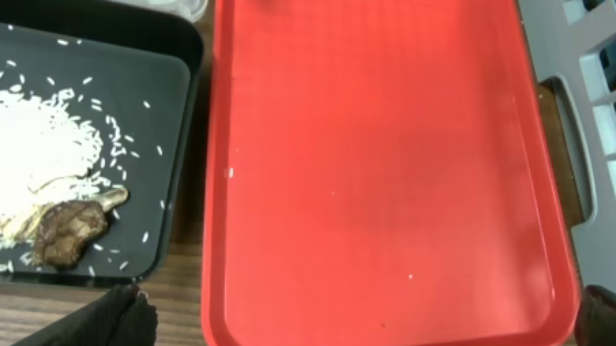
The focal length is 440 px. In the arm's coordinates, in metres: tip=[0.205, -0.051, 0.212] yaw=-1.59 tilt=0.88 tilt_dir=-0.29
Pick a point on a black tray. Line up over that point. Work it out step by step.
Black tray: pixel (134, 48)
Spot straight below the gripper: (255, 321)
Offset right in the picture ≈ -0.110 m
Offset up in the picture ≈ 0.188 m
Picture right, in the arm's axes = (cos(yaw), sin(yaw)) = (cos(-1.59), sin(-1.59)) = (-0.019, -1.000)
Picture up, in the arm's axes = (-sin(yaw), cos(yaw)) = (1.000, -0.019)
Move = offset right · picture right + offset up · picture up = -0.110 · (-0.019, -1.000) + 0.188 · (1.000, -0.019) = (0.190, 0.106) m
New position = tip + move = (0.205, -0.051) + (0.190, 0.106) = (0.395, 0.055) m
Length of the move = √(0.190² + 0.106²) = 0.218 m
Already lined up (within 0.02 m)? 0.218 ≥ 0.02, so no
